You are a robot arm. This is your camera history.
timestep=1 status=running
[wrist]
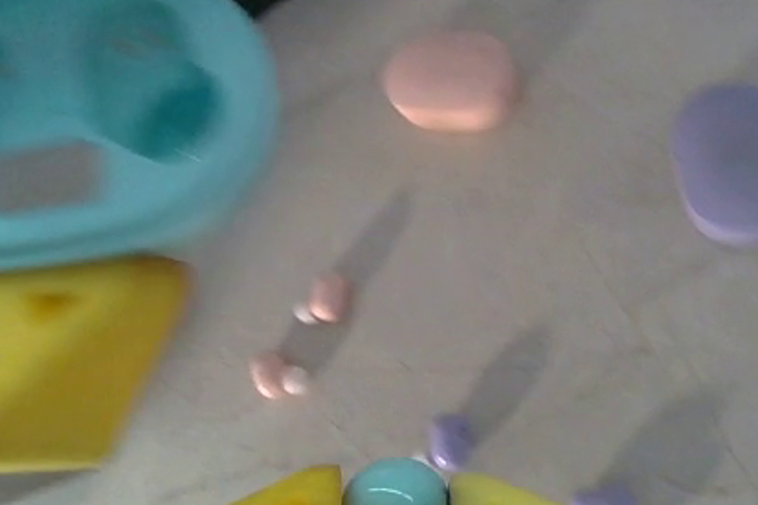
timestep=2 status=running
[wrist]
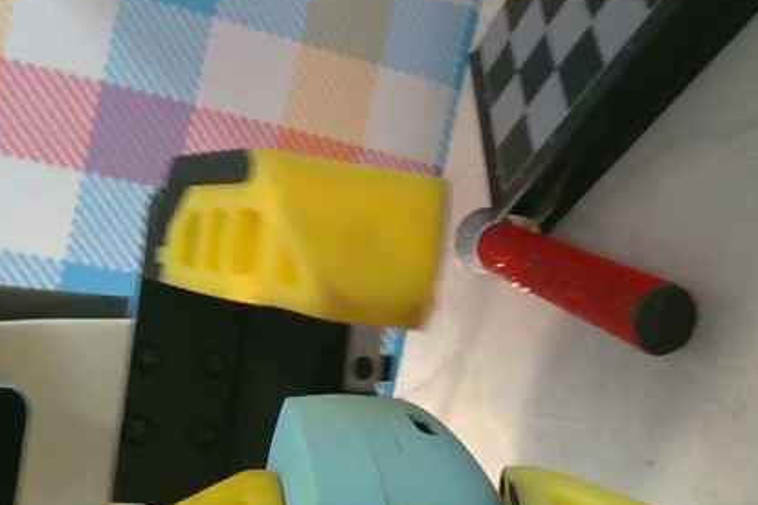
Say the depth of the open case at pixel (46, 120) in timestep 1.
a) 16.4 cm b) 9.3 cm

b) 9.3 cm

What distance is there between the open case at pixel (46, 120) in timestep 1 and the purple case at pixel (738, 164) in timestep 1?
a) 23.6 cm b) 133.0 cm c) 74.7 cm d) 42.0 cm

a) 23.6 cm

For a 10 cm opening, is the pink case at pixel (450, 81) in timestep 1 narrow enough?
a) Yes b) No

a) Yes

